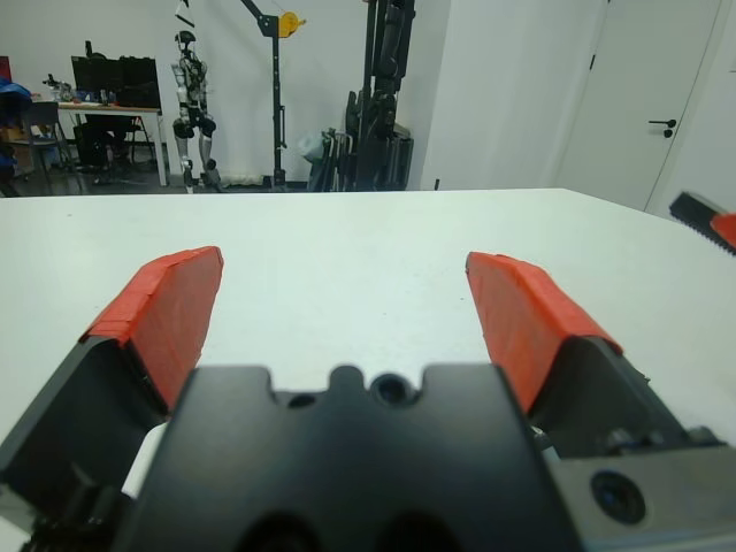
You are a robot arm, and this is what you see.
Say whether point (x=445, y=60) sits closer to the lens than point (x=697, y=358) does.
Answer:
no
Which one's nearer, point (x=431, y=482) or point (x=568, y=106)?
Answer:
point (x=431, y=482)
How far away does point (x=51, y=127) sit from the point where this was shot in metres? Round it. Just the number.
Answer:
2.5
Give me the range from the camera to point (x=153, y=107). Measure in metres. Round it. Just the number.
Answer:
2.7
How far is point (x=255, y=146) from me, looking through this camera in metres? Round it. Just the number.
Answer:
2.6
If I drew a straight line from point (x=568, y=106) to point (x=431, y=482), how long would it be in metres? Round it. Just the number.
Answer:
3.4
Distance from point (x=445, y=60) to point (x=697, y=358) in metres? Round it. Just the number.
Answer:
2.6
